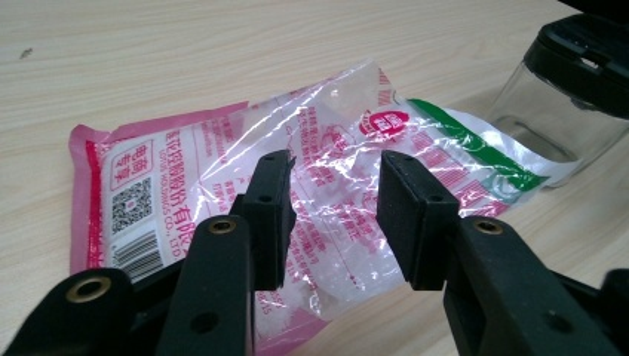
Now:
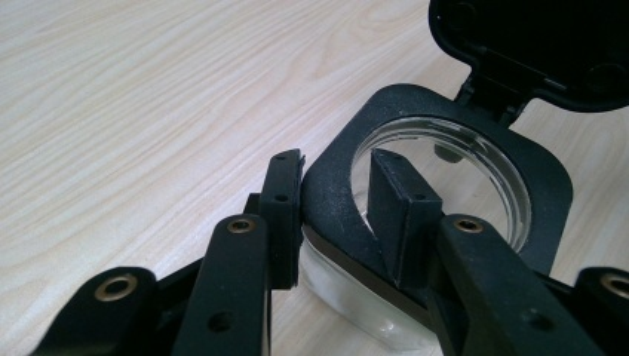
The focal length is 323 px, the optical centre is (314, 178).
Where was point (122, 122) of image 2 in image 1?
[352, 47]
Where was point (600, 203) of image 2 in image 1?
out of view
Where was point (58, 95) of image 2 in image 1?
[311, 26]
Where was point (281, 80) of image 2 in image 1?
[450, 54]
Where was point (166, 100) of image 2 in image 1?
[378, 44]
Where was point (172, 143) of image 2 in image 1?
[384, 65]
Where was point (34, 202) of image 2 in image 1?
[306, 69]
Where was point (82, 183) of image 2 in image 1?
[332, 68]
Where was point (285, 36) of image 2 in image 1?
[451, 33]
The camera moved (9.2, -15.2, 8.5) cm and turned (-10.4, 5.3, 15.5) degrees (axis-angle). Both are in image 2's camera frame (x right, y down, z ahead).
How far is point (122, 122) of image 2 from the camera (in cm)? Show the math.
In image 1: (352, 47)
Lens distortion: small
With the camera's turn undone = (352, 47) rotated by (10.4, -5.3, -15.5) degrees = (276, -29)
Shift in x = 276 - 122 = 154 px
Pixels from centre = 276 - 314 = -38 px
Depth = (focal length * move right - pixels from centre * move ahead) / shift = (323 * 9.2 - (-38) * 8.5) / 154 = (2971.6 - (-323)) / 154 = 3294.6 / 154 = 21.4 cm
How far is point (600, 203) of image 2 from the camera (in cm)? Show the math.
In image 1: out of view, so can't triangulate
Estimated depth: about 19.9 cm
